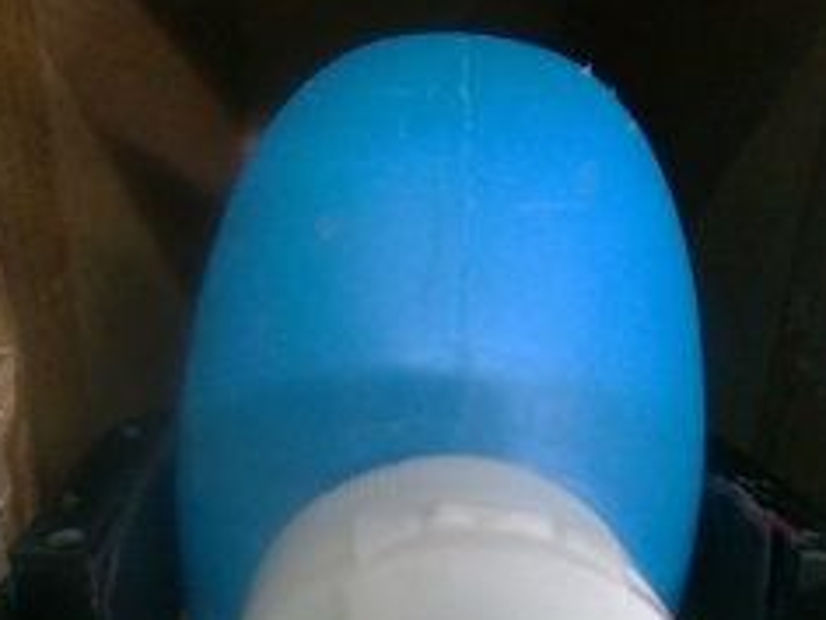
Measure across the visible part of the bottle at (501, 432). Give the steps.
Actual size ≈ 5.6 cm
Endpoints: (182, 440), (703, 428)
Size in pixels = sqrt((703 - 182)^2 + (440 - 428)^2) = 521 px
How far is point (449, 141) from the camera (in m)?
0.075
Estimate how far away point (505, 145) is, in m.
0.075
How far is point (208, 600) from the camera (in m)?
0.081
